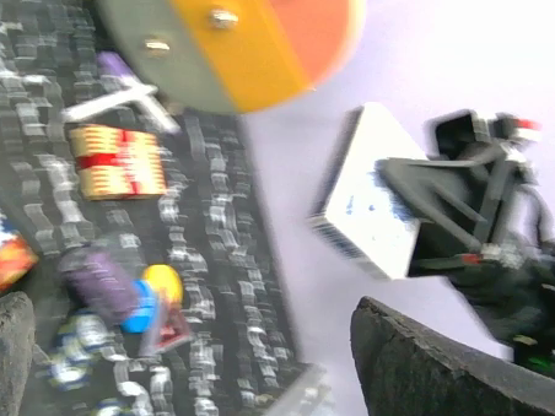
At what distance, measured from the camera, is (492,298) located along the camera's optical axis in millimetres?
401

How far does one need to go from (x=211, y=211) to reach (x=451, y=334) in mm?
385

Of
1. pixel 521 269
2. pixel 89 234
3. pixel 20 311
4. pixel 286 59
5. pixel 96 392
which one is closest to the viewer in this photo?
pixel 20 311

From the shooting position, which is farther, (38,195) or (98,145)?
(98,145)

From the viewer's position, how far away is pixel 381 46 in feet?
2.563

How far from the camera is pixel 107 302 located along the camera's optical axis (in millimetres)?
428

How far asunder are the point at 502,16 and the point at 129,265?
0.562 metres

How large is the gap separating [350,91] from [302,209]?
0.187 meters

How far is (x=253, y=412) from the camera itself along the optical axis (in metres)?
0.657

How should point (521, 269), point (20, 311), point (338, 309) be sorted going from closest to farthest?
point (20, 311) → point (521, 269) → point (338, 309)

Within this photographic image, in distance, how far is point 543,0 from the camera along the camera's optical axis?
0.709 m

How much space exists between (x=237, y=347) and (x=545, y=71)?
0.511 metres

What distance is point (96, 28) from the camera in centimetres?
54.0

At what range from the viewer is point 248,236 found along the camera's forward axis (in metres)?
0.746

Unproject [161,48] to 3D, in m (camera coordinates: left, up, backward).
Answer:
(0.118, 0.160, -0.532)

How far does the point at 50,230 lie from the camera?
0.423 m

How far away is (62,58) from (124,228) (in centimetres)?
17.2

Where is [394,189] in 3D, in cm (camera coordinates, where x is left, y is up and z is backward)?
(-6.7, 1.0, -32.8)

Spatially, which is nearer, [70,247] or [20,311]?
[20,311]

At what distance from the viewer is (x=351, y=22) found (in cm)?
50.5

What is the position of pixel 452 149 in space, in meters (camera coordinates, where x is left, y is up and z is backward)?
(-0.137, 0.046, -0.452)

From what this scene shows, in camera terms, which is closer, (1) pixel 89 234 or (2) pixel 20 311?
(2) pixel 20 311
